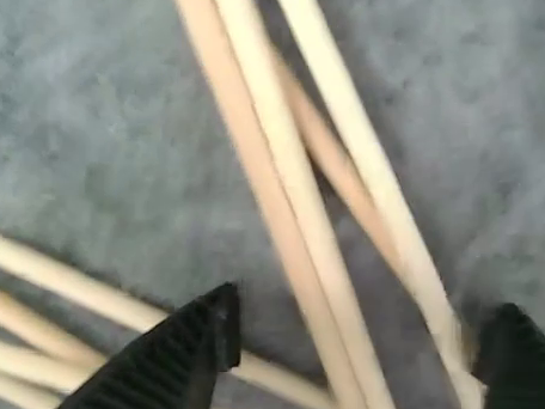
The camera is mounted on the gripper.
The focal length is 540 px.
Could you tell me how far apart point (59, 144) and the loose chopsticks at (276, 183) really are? roughly 47 mm
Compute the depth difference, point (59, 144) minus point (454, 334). roughly -22 mm
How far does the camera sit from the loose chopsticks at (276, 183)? roughly 116 mm
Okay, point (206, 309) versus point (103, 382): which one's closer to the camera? point (103, 382)
